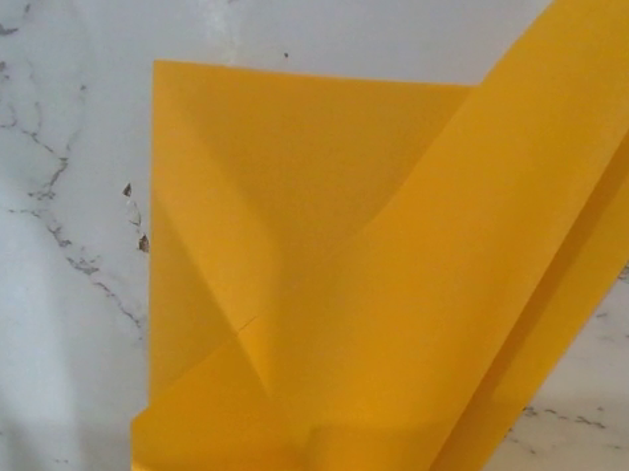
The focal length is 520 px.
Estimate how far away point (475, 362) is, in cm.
7.7
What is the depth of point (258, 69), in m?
0.085
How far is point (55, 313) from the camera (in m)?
0.102
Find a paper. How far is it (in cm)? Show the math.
Pixel: (368, 242)
Edge pixels: (155, 88), (550, 366)
Apparent size = √((550 - 155)² + (366 - 88)²) = 483 px
True size ≈ 8.0 cm
Depth = focal length · true size / apparent size = 520 · 8.0 / 483 = 8.6 cm
